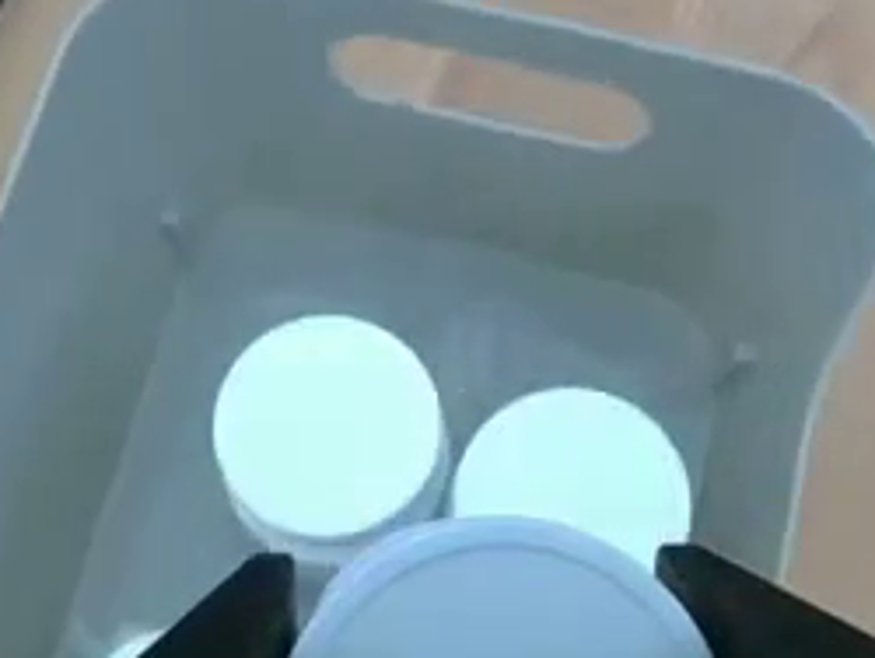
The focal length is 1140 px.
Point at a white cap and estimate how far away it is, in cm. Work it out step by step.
Pixel: (568, 460)
Edges: (475, 439), (688, 496)
Apparent span = sqrt((688 - 475)^2 + (496 - 439)^2) = 220 px
True span ≈ 3.4 cm
Distance from the camera = focal length * true span / apparent span = 1140 * 3.4 / 220 = 17.6 cm
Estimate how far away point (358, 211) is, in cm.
26.2
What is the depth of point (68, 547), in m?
0.24
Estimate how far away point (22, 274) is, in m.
0.20
